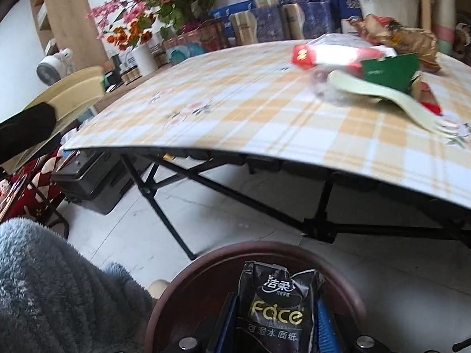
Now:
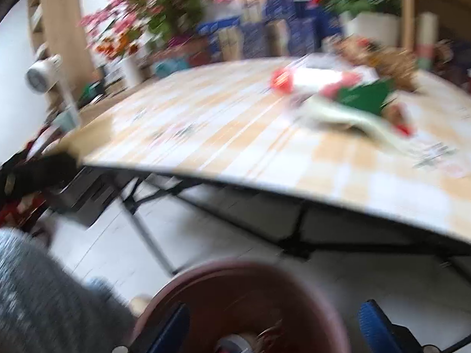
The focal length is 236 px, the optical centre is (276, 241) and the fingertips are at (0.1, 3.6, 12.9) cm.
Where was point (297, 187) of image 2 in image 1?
[324, 160]
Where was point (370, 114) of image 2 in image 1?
[396, 91]
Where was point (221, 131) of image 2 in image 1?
[239, 108]
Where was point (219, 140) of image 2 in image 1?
[238, 117]
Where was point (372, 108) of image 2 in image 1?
[398, 84]
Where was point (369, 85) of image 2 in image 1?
[396, 58]
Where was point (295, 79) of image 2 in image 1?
[317, 53]
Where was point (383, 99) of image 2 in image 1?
[412, 73]
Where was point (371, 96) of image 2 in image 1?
[397, 70]
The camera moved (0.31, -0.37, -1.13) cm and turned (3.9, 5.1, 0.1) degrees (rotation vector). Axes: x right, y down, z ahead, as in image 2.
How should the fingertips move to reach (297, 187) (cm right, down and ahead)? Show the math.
Match in image 1: (324, 160)
Lens distortion: small
Corrected for the turn = (324, 160) rotated by (-3.9, -5.1, -0.1) degrees = (302, 178)
Shift in y = 178 - 187 = -9 px, too small to triangulate
Depth ≈ 15.0 cm
Right of the camera = (x - centre x) · depth / focal length = (297 - 276) · 15.0 / 236 = 1.3 cm
Down from the camera = (y - centre y) · depth / focal length = (187 - 241) · 15.0 / 236 = -3.4 cm
From the fingertips = (right, down, depth) - fingertips = (1.3, -3.4, 15.0) - (0.1, 3.6, 12.9) = (1.2, -7.0, 2.1) cm
Would closing now pinch that exact spot? no
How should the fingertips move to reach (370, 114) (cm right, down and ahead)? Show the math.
Match in image 1: (396, 91)
Lens distortion: too large to triangulate
Depth ≈ 16.9 cm
Right of the camera ≈ 8.1 cm
Down from the camera ≈ -10.9 cm
From the fingertips = (right, down, depth) - fingertips = (8.1, -10.9, 16.9) - (0.1, 3.6, 12.9) = (8.0, -14.5, 4.0) cm
Would closing now pinch that exact spot? no
